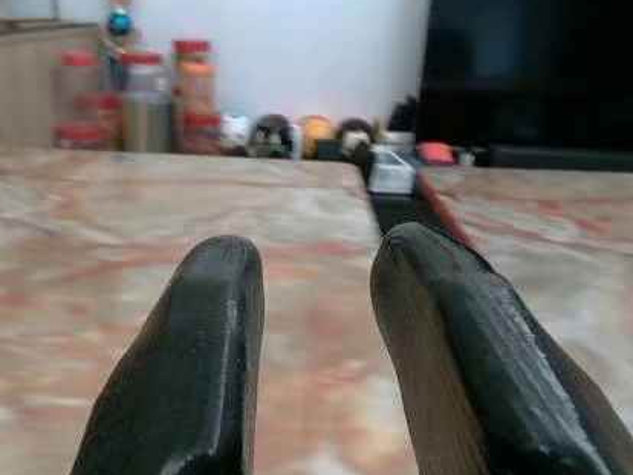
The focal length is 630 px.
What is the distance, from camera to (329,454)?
346mm

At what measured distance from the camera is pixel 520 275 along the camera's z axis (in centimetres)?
59.7

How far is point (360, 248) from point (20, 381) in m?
0.353

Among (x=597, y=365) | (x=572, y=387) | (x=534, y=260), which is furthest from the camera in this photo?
(x=534, y=260)

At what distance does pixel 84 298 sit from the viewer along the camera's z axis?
499 mm

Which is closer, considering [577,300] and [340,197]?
[577,300]

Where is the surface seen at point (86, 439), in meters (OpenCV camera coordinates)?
(-0.023, 0.020, 0.061)

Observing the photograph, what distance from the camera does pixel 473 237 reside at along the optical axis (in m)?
0.692

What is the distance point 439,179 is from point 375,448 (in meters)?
0.619

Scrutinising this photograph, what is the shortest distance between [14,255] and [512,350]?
0.590 m

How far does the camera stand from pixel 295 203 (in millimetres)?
779

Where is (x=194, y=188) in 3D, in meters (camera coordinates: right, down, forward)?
(-0.163, -0.065, 0.822)

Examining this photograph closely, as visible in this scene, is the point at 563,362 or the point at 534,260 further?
the point at 534,260

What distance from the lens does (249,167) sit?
932 mm

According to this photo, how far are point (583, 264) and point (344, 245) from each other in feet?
0.768

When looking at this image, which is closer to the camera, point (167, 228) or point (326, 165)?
point (167, 228)

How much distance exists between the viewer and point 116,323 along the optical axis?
46.5 centimetres

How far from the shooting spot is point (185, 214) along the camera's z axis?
28.10 inches

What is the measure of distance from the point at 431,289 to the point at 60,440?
32.3cm

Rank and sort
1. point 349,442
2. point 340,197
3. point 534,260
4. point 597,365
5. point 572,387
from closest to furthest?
point 572,387
point 349,442
point 597,365
point 534,260
point 340,197

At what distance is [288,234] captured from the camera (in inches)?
26.36

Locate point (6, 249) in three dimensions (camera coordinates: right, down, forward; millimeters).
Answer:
(-299, 12, 581)

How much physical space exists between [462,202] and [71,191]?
0.507 meters
